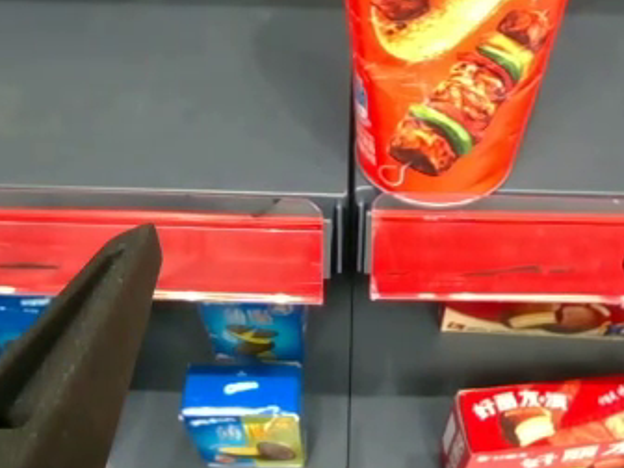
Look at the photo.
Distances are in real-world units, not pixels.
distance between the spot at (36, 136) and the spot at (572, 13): 11 inches
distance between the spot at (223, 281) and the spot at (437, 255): 4 inches
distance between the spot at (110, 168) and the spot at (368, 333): 17 inches
